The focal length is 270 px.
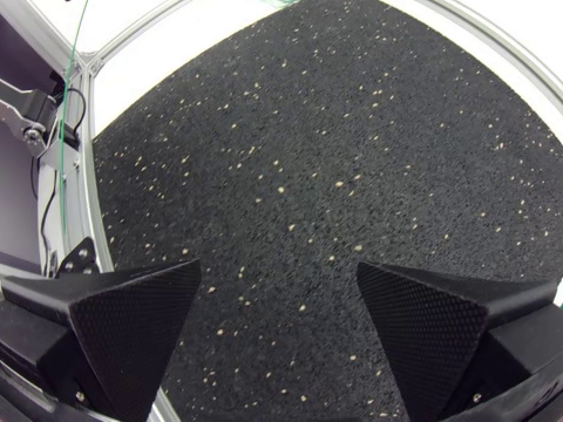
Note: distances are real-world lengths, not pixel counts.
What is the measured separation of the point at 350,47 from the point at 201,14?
1.332ft

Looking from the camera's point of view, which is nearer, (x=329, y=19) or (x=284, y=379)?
(x=284, y=379)

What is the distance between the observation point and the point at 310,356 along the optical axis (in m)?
0.215

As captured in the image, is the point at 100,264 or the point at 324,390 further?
the point at 100,264

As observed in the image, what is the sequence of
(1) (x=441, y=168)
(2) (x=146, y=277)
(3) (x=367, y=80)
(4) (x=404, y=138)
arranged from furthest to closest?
1. (3) (x=367, y=80)
2. (4) (x=404, y=138)
3. (1) (x=441, y=168)
4. (2) (x=146, y=277)

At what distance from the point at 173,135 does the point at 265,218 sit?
190mm

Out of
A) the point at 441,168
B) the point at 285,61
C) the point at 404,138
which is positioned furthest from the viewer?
the point at 285,61

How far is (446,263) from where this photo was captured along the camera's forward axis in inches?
8.29

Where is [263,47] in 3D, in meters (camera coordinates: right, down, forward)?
(-0.029, -0.254, 0.359)

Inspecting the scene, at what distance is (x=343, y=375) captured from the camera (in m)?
0.202

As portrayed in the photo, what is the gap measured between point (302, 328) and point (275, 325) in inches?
0.99

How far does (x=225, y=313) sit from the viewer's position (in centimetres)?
24.5

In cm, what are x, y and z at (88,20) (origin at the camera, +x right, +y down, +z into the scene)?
(-52.8, -50.7, 43.5)

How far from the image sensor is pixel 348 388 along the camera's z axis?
196 mm

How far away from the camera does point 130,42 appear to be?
545 millimetres

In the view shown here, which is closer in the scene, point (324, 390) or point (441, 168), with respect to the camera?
point (324, 390)

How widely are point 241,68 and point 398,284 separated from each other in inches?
14.80

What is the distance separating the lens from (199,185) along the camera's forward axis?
11.78 inches

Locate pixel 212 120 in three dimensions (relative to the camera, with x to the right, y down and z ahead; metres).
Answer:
(-0.091, -0.119, 0.329)

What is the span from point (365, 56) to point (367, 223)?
0.234 meters

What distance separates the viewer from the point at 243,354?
0.748ft

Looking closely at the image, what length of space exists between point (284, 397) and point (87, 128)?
547 millimetres

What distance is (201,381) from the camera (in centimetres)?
22.6
